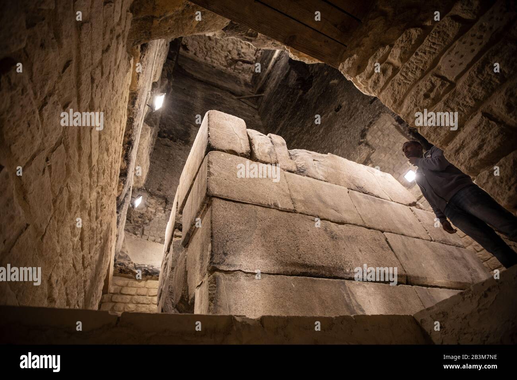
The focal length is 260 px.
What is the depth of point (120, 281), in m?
5.699
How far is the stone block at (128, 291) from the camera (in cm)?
566.0
